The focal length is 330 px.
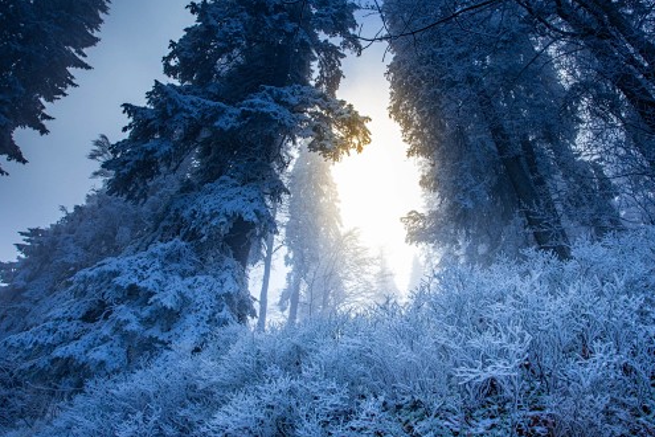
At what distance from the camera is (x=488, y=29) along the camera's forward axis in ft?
15.9

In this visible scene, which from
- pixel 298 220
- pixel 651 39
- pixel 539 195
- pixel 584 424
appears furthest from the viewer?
pixel 298 220

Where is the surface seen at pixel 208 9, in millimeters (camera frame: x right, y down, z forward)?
(-3229, -5793, 9215)

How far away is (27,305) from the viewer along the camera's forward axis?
13152 millimetres

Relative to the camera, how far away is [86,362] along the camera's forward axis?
21.3 ft

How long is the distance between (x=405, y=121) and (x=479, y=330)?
10.5m

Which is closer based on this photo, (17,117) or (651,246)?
(651,246)

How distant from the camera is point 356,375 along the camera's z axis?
306 centimetres

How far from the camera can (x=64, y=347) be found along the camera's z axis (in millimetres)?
6606

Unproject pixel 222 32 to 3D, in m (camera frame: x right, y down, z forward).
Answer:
(-2.66, -4.86, 8.66)

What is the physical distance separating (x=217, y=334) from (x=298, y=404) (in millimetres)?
3507

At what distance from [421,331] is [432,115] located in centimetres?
978

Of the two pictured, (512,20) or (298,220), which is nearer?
(512,20)

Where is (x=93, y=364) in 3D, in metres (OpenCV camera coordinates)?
(-4.00, 2.50, 6.41)

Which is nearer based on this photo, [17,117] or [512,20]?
[512,20]

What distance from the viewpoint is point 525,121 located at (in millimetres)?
9026

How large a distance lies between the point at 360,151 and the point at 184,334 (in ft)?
21.3

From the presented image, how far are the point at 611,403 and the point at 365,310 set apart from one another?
2.62 meters

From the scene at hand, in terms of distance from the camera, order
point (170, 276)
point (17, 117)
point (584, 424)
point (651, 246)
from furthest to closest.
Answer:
point (17, 117), point (170, 276), point (651, 246), point (584, 424)

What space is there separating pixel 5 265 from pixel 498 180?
20236mm

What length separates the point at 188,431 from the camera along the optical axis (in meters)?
4.01

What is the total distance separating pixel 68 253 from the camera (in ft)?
46.7

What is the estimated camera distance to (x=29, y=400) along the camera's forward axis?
921cm
